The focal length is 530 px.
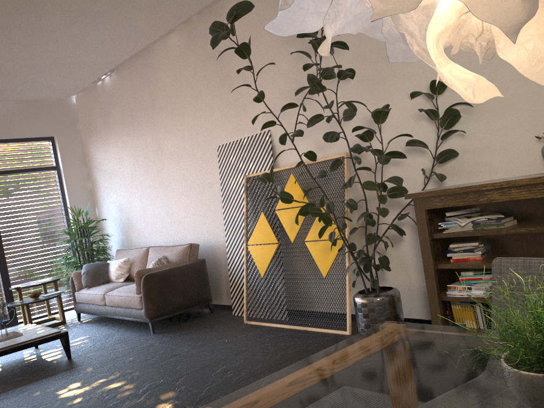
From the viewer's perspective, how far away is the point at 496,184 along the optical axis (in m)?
3.52

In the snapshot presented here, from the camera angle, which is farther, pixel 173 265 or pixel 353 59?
pixel 173 265

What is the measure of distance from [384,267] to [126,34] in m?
4.03

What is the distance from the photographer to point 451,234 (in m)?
3.88

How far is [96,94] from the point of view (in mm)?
8542

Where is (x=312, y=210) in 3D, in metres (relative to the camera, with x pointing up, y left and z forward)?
(-0.05, -0.35, 4.64)

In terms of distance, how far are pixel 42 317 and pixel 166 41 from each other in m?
4.84

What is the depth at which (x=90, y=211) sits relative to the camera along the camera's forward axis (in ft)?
27.3

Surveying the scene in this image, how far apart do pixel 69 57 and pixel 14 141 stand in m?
2.61

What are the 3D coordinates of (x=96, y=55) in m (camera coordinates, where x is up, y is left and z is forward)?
(1.85, 2.20, 6.74)

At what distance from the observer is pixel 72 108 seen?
9107mm

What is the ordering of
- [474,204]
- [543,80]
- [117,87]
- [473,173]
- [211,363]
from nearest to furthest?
1. [543,80]
2. [474,204]
3. [473,173]
4. [211,363]
5. [117,87]

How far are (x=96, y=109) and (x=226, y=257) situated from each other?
3740 millimetres

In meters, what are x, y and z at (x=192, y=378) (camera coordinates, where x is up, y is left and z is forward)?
(-1.39, 0.63, 4.17)

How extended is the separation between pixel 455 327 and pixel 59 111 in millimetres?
8364

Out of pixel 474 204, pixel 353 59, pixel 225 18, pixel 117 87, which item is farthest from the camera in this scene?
pixel 117 87

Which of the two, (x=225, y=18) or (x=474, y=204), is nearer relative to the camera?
(x=474, y=204)

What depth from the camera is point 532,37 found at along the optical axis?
3.66ft

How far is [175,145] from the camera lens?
23.2ft

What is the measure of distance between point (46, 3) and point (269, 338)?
3.74 metres

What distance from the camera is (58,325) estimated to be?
7566 millimetres

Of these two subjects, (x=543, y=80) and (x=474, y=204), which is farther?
(x=474, y=204)

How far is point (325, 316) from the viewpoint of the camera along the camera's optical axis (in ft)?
17.9
